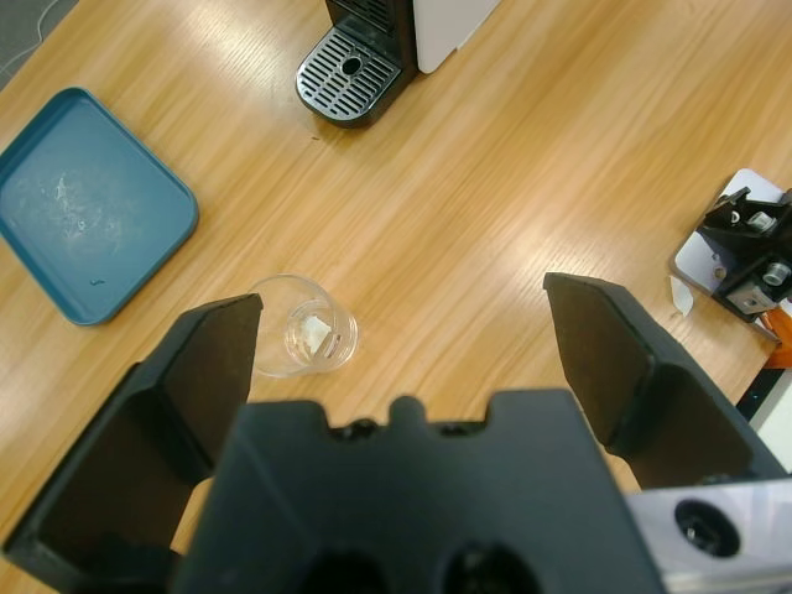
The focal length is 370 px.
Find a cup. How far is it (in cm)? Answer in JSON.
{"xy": [306, 337], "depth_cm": 33.1}
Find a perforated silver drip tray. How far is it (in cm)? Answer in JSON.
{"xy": [344, 79], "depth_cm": 33.4}
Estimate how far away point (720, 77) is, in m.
0.325
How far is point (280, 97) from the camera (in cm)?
36.7
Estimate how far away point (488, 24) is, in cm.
35.4
